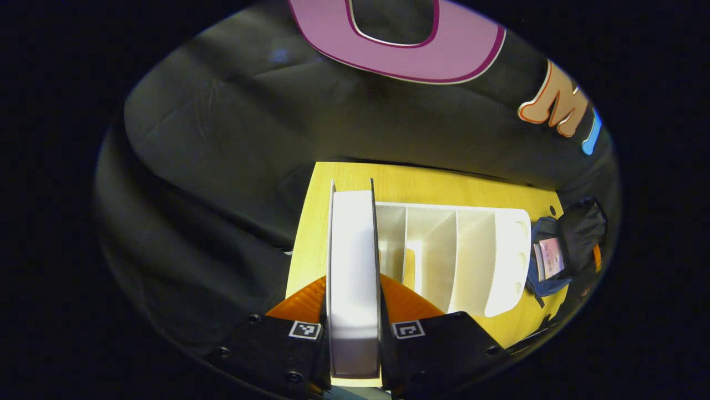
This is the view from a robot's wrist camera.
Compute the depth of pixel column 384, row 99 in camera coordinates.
261 mm
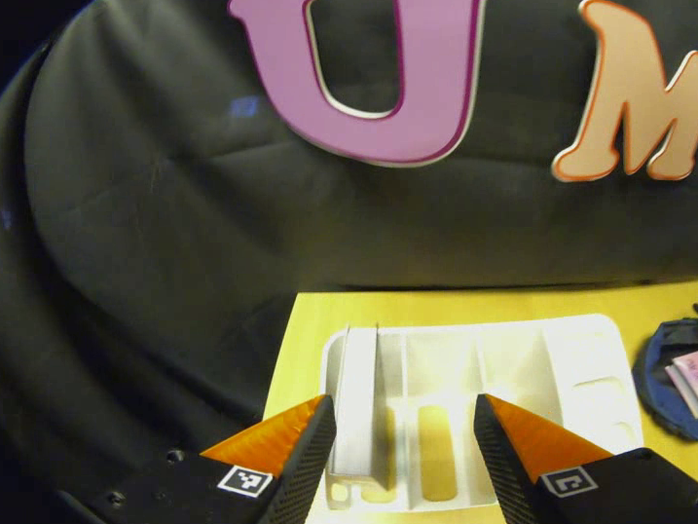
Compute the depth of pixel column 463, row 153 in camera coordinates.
332 mm
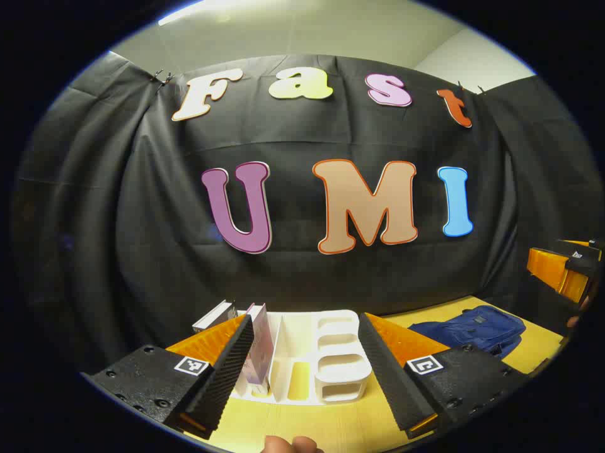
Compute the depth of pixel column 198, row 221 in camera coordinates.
637 mm
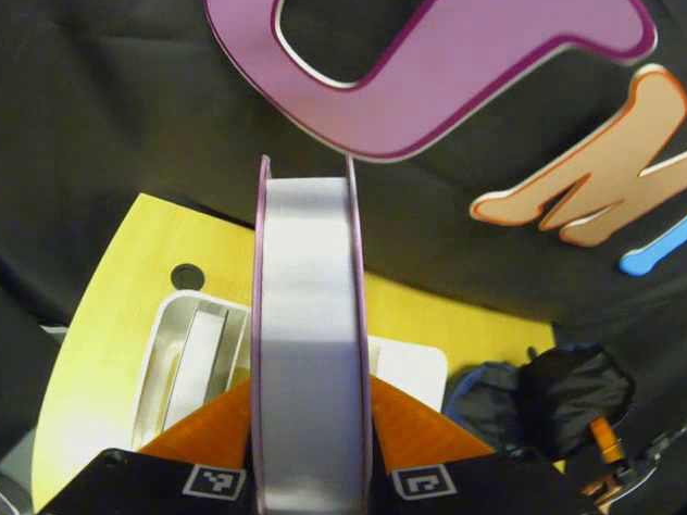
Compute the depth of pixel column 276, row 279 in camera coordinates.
105 mm
